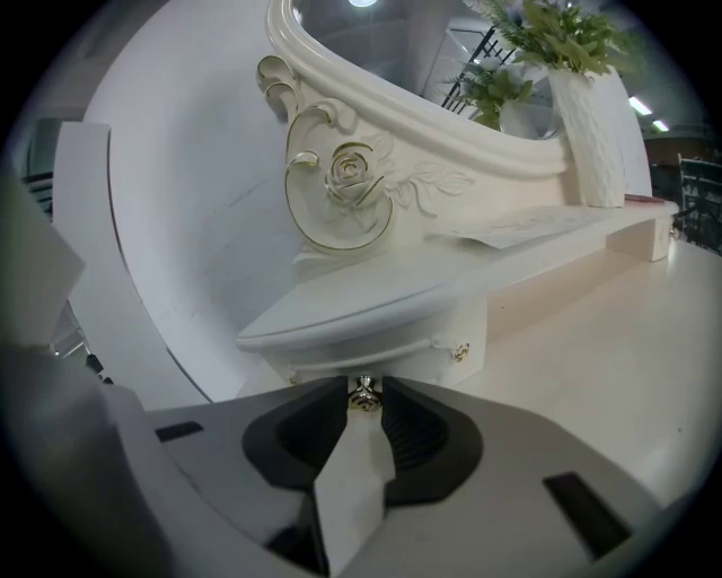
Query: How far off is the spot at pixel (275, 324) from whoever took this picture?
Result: 10.7 cm
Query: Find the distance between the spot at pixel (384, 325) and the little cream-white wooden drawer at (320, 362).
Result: 6.3 cm
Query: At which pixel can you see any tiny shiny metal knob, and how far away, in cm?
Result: (364, 395), 10.5 cm
